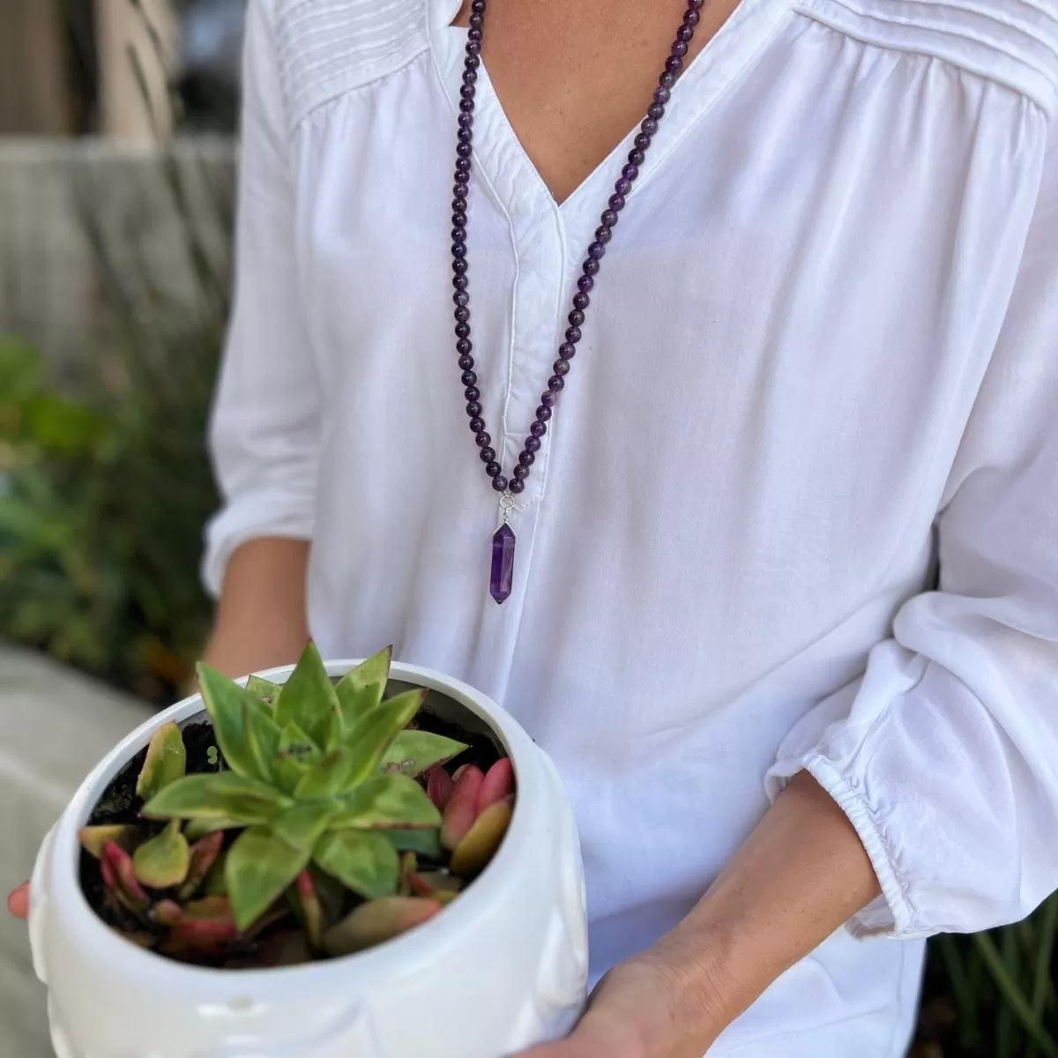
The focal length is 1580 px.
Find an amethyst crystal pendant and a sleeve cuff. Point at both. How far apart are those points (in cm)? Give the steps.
Amethyst crystal pendant: pixel (502, 562), depth: about 80.4 cm
Sleeve cuff: pixel (873, 840), depth: about 74.2 cm
Offset in the image plane: about 21.8 cm
Depth offset = 80.4 - 74.2 = 6.2 cm
Distance = sqrt(offset in the image plane^2 + depth offset^2) = sqrt(21.8^2 + 6.2^2) = 22.7 cm
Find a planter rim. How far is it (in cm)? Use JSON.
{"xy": [316, 968], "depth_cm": 57.0}
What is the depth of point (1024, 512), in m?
0.739
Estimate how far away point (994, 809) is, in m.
0.747
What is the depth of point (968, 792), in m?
0.743
